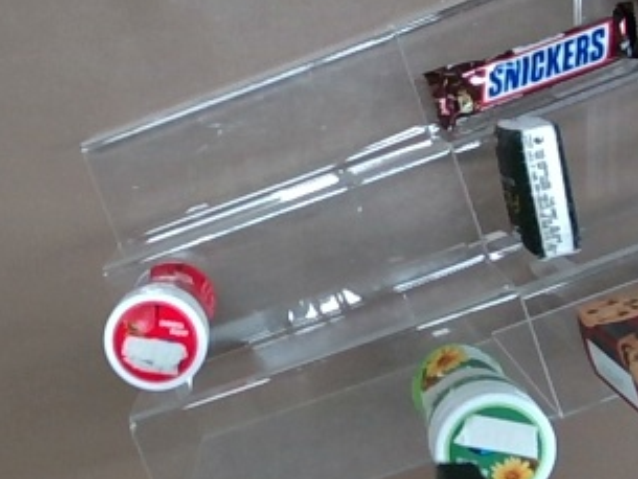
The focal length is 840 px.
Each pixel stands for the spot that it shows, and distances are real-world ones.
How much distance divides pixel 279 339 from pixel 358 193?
118 mm

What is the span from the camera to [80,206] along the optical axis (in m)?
0.577

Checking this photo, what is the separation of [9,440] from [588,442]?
1.372ft

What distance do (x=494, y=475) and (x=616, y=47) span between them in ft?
0.843

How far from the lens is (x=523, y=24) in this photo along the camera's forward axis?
0.563 metres

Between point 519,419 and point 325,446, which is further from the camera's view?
point 325,446

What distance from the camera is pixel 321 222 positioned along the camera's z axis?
1.919 feet

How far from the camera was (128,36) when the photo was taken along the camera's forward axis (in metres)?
0.557

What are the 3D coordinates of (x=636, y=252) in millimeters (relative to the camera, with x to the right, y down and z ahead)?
(212, 8, 577)

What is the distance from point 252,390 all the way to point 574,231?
0.816 feet

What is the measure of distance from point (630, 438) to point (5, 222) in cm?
46.9

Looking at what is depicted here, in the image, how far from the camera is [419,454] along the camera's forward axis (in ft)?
1.670

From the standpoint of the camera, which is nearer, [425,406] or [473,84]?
[425,406]

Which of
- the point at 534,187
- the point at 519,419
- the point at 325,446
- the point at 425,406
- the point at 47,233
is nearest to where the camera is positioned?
the point at 519,419

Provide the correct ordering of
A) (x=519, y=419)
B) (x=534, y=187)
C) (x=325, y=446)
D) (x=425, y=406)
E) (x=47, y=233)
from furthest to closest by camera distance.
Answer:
(x=47, y=233), (x=325, y=446), (x=534, y=187), (x=425, y=406), (x=519, y=419)

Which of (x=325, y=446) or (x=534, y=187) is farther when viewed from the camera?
(x=325, y=446)

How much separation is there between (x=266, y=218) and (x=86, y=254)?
0.131 metres

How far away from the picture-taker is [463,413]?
14.20 inches

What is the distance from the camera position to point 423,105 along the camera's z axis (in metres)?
0.574

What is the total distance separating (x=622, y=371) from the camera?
402 mm

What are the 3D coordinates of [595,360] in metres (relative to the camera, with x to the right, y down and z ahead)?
(0.141, 0.062, 0.444)

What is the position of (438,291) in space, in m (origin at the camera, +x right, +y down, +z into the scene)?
(0.083, 0.036, 0.591)

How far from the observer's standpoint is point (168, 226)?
0.579m
